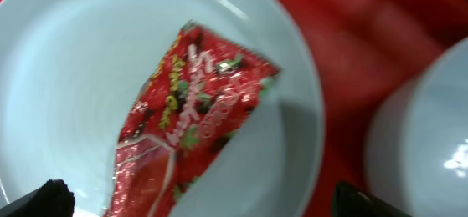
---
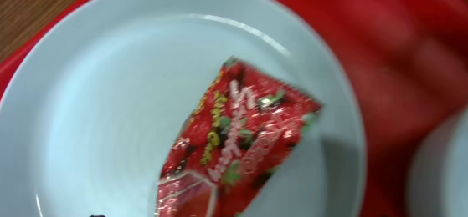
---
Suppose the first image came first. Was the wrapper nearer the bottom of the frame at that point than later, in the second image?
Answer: No.
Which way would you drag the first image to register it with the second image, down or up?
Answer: Down.
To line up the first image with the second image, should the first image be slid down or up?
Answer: Down.
